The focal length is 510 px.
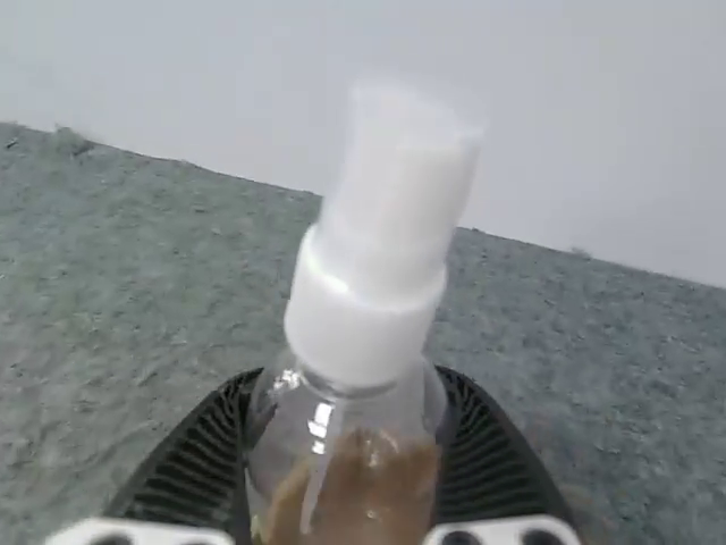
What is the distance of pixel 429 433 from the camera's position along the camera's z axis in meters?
0.109

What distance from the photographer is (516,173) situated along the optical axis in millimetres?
348

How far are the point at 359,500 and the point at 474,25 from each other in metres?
0.270

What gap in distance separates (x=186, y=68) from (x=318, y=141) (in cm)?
10.3

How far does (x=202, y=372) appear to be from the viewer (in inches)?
10.41

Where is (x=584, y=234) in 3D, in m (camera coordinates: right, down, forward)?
(0.152, -0.028, 0.367)

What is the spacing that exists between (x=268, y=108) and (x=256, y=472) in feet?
1.003

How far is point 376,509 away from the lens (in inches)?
4.17

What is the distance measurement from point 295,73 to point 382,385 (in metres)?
0.286

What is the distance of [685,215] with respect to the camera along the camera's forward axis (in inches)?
13.15

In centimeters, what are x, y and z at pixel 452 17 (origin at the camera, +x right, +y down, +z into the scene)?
(4.5, -14.5, 29.1)

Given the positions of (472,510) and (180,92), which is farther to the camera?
(180,92)

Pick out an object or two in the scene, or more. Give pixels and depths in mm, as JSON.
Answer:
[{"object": "bottle", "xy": [340, 449], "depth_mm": 105}]

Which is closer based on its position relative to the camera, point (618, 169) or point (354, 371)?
point (354, 371)

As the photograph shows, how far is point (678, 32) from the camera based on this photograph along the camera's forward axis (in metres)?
0.264

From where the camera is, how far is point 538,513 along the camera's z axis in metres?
0.083

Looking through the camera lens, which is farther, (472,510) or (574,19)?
(574,19)

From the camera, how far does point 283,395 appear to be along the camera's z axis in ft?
0.355
